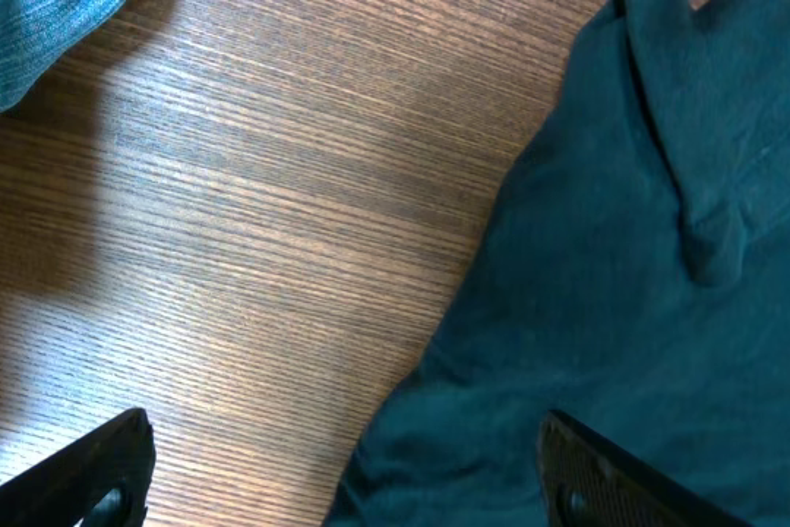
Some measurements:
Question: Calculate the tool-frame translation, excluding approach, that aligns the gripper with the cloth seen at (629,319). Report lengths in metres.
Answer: Right 0.102 metres / down 0.020 metres

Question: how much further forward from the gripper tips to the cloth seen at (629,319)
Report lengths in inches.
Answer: Roughly 2.9 inches

